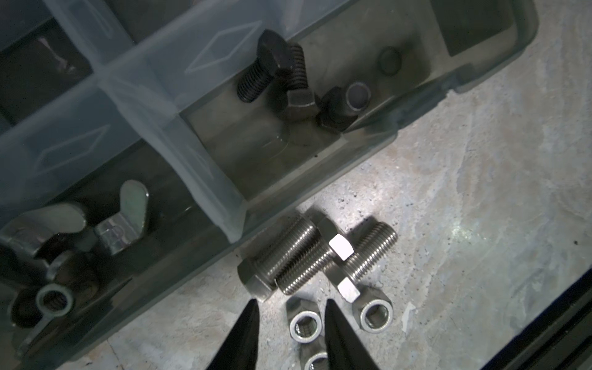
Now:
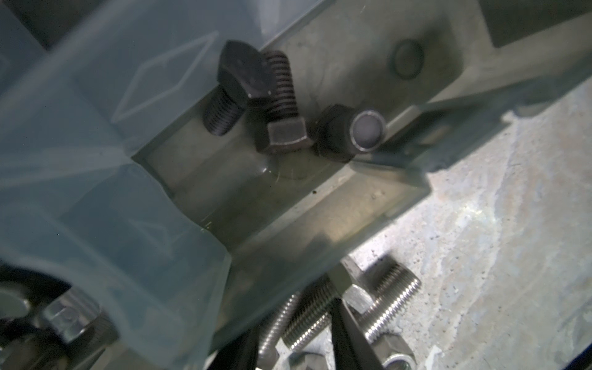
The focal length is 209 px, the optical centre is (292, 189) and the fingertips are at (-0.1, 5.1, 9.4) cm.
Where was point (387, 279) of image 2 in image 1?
[371, 233]
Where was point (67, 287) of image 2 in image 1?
[113, 213]
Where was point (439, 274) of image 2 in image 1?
[413, 237]
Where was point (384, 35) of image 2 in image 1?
[373, 42]
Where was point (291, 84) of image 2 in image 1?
[304, 68]
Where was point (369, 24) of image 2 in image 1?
[362, 33]
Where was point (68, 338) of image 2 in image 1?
[114, 251]
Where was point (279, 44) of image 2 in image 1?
[297, 40]
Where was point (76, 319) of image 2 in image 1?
[120, 237]
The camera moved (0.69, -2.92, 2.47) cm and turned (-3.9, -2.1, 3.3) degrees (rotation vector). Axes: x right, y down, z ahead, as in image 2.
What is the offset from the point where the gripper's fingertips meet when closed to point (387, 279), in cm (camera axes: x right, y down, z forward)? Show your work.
Match in image 1: (371, 233)
Lens distortion: small
Without the rotation = (371, 233) rotated by (3.9, 2.1, -3.3) degrees = (381, 214)
Disparity in y = 214 − 279 = -65 px
Pixels from centre = 214 − 189 = 25 px
Depth = (focal length × move down − pixels from centre × move ahead) / disparity = (209 × (-2.92) − 25 × 2.47) / (-65) = (-610.28 − 61.75) / (-65) = -672.03 / (-65) = 10.3 cm
Right of the camera ≈ 4.7 cm
Down from the camera ≈ 4.2 cm
From the fingertips = (right, down, depth) − fingertips = (4.7, 4.2, 10.3) − (-0.1, 5.1, 9.4) = (4.8, -0.9, 0.9) cm
Between the fingers? maybe
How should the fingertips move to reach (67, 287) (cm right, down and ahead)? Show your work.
Match in image 1: (113, 213)
Lens distortion: small
Without the rotation = (113, 213) rotated by (3.9, 2.1, -3.3) degrees = (128, 208)
Disparity in y = 208 − 287 = -79 px
Pixels from centre = 208 − 189 = 19 px
Depth = (focal length × move down − pixels from centre × move ahead) / disparity = (209 × (-2.92) − 19 × 2.47) / (-79) = (-610.28 − 46.93) / (-79) = -657.21 / (-79) = 8.3 cm
Right of the camera ≈ -9.0 cm
Down from the camera ≈ 3.7 cm
From the fingertips = (right, down, depth) − fingertips = (-9.0, 3.7, 8.3) − (-0.1, 5.1, 9.4) = (-8.9, -1.4, -1.1) cm
Between the fingers? no
